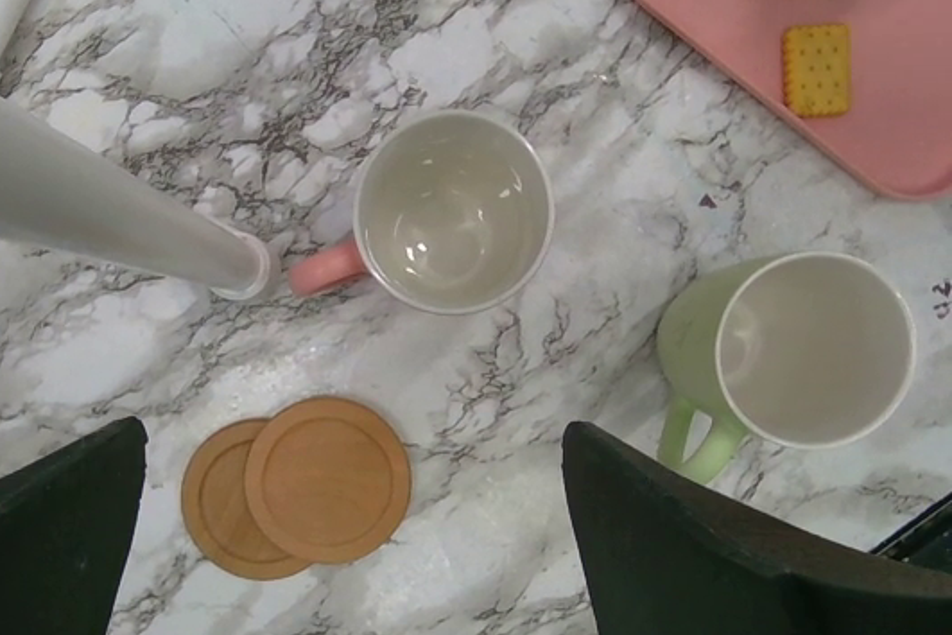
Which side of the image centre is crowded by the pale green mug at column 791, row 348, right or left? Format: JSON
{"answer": "right"}
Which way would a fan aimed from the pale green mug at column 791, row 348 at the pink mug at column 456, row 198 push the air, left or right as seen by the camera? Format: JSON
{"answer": "left"}
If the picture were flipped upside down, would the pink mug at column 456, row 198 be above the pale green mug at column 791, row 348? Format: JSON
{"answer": "no"}
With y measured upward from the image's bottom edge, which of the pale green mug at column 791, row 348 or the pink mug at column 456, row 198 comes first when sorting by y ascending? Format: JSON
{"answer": "the pale green mug"}
